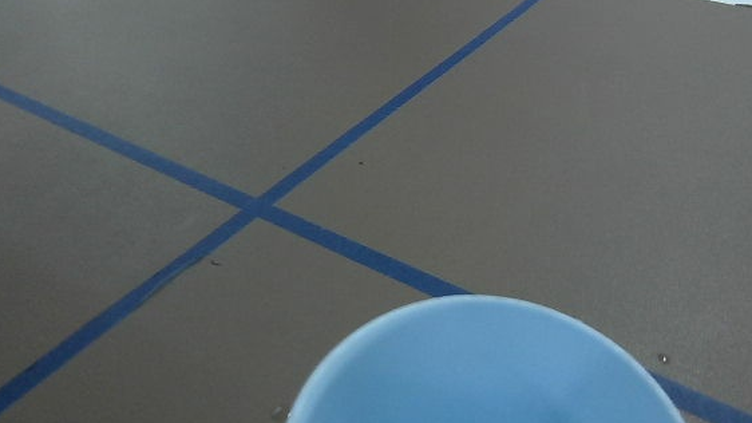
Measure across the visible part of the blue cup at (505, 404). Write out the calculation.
Actual span ≈ 9.3 cm
Edge pixels: (295, 404), (672, 404)
Span in the image = 672 - 295 = 377 px
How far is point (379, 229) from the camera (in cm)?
28.8
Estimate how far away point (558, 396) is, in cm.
17.4
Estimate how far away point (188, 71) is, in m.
0.42
